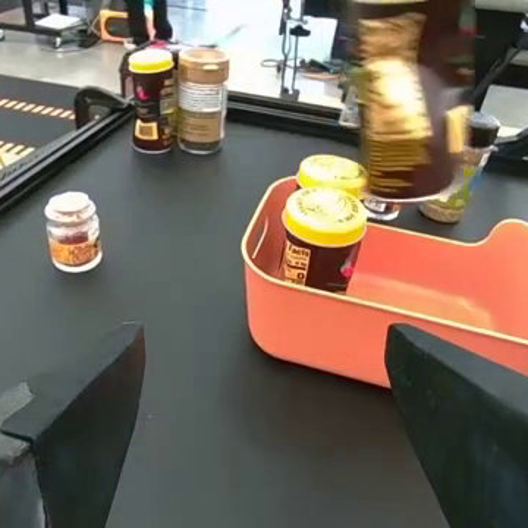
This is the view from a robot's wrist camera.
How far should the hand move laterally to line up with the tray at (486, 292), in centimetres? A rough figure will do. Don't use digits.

Right by twenty centimetres.

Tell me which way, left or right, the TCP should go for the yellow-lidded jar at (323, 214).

Right.

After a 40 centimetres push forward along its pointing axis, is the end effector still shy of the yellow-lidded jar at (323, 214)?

Nope.

